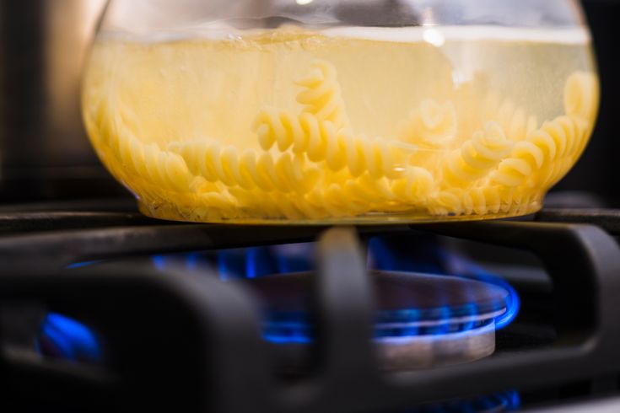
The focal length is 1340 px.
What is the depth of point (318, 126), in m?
0.404
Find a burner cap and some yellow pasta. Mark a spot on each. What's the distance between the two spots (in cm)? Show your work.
Burner cap: at (399, 317), depth ≈ 39.5 cm
Yellow pasta: at (331, 143), depth ≈ 40.4 cm
Gap in the image plane ≈ 5.5 cm
Depth gap = 40.4 - 39.5 = 0.9 cm
Distance = sqrt(gap in the image plane^2 + depth gap^2) = sqrt(5.5^2 + 0.9^2) = 5.6 cm
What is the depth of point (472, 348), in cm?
40.3
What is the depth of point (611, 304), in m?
0.379
